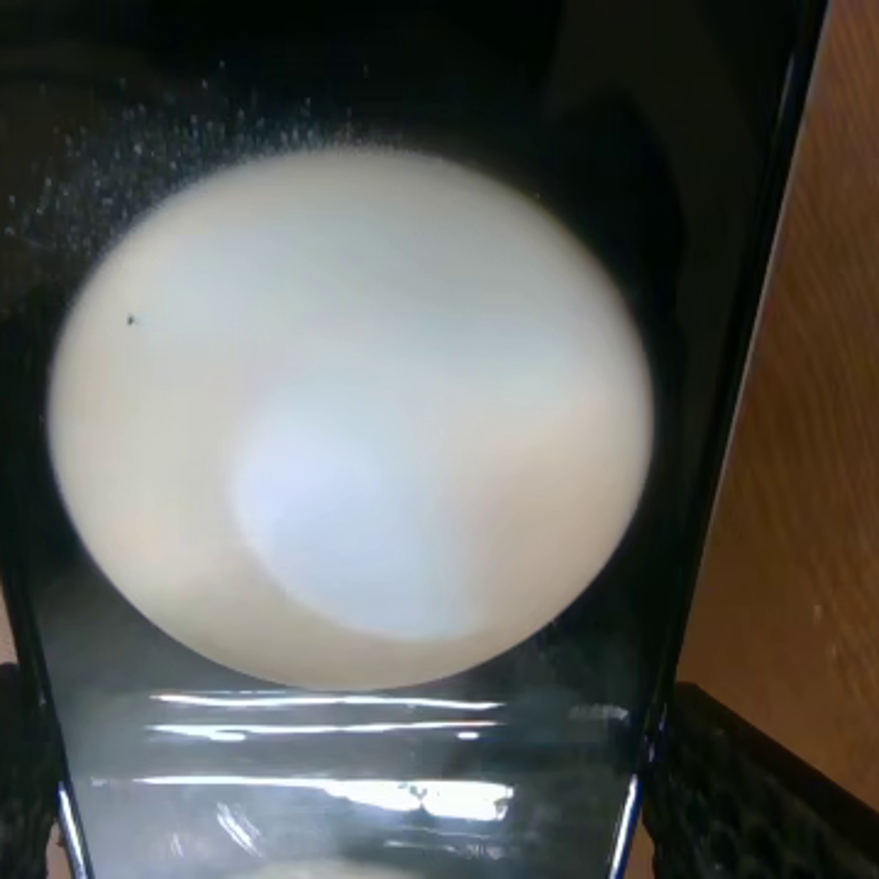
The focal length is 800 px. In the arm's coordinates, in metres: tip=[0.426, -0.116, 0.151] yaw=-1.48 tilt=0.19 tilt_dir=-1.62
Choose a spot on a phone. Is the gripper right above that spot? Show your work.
Phone: pixel (74, 101)
Going straight down, the gripper lands at: (357, 721)
Offset right in the image ≈ -0.023 m
Offset up in the image ≈ 0.068 m
Image right, in the arm's axes = (cos(yaw), sin(yaw)) = (cos(-1.48), sin(-1.48)) = (0.091, -0.996)
Image up, in the arm's axes = (-sin(yaw), cos(yaw)) = (0.996, 0.091)
Move = offset right * image right + offset up * image up = -0.023 * (0.091, -0.996) + 0.068 * (0.996, 0.091) = (0.066, 0.029) m
New position = tip + move = (0.426, -0.116) + (0.066, 0.029) = (0.492, -0.087) m
Length of the move = sqrt(0.066^2 + 0.029^2) = 0.072 m
Lined up (within 0.02 m)? 0.072 >= 0.02, so no
